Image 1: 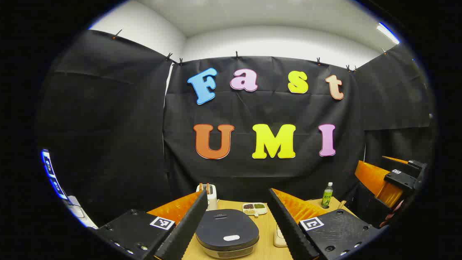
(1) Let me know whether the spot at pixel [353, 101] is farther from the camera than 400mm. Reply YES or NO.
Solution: YES
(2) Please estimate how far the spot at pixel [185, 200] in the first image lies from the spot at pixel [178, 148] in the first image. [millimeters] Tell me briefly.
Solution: They're about 970mm apart.
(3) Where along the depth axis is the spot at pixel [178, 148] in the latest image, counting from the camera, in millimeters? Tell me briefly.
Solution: The camera is 993mm from the spot at pixel [178, 148] in the latest image.
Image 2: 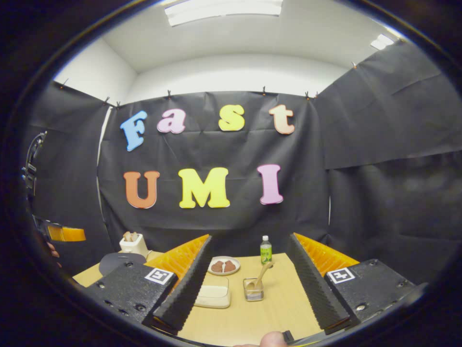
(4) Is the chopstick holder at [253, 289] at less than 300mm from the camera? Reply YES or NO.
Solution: NO
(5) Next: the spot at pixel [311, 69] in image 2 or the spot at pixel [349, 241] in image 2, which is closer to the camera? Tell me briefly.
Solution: The nearer one is the spot at pixel [349, 241] in image 2.
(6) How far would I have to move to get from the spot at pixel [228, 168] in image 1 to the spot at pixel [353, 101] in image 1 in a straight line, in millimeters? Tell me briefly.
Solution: 1224mm
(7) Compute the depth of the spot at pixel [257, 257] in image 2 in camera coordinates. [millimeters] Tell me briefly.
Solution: Roughly 829mm from the viewpoint.
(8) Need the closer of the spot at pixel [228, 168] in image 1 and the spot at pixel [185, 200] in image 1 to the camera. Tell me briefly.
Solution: The spot at pixel [185, 200] in image 1 is closer.
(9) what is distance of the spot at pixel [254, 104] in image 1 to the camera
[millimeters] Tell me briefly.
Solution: 960mm or so.
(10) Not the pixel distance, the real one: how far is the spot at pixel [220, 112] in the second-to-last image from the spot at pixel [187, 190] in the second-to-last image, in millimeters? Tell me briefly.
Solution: About 783mm apart.
